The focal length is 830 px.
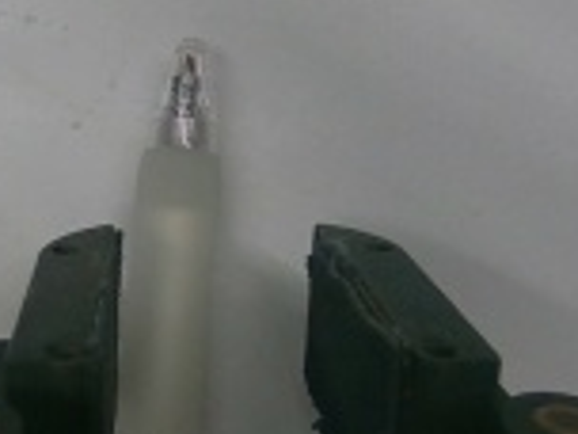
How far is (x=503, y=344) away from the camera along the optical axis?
118 millimetres

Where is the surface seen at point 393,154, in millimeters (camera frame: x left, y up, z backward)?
(-14, 9, -118)

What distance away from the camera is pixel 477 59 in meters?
0.121

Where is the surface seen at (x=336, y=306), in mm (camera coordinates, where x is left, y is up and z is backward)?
(-4, -9, -88)

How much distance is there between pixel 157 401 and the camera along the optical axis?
0.099 m

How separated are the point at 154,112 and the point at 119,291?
3.1 cm

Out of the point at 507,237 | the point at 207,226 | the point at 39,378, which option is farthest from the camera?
the point at 507,237

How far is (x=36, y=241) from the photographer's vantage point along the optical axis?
11.0 centimetres

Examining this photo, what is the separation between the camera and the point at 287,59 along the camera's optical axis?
118 mm

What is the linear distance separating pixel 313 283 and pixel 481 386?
0.122ft

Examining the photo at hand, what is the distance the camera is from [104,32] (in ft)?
0.376

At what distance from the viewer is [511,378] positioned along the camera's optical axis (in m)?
0.117

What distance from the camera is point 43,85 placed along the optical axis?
0.113m

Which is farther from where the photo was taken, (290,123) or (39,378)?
(290,123)

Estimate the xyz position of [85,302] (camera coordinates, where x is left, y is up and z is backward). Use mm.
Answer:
(20, -8, -78)

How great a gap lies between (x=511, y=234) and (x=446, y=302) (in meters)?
0.040

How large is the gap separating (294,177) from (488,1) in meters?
0.037

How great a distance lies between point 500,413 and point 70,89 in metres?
0.072

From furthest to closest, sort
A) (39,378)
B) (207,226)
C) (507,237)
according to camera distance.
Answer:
(507,237), (207,226), (39,378)

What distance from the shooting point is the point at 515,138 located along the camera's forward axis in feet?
0.396

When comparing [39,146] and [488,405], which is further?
[39,146]

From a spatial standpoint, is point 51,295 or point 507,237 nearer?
point 51,295
